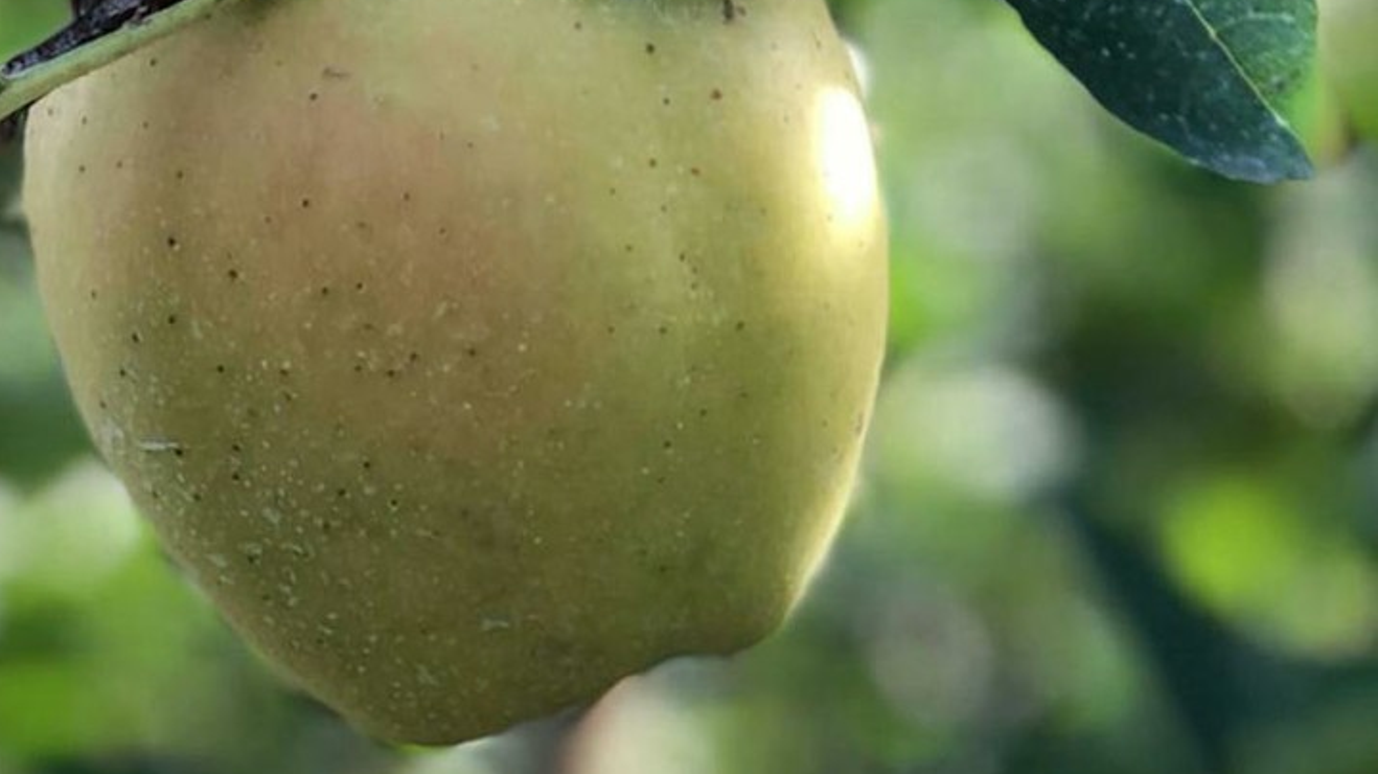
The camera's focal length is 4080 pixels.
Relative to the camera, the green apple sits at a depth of 0.362 meters.
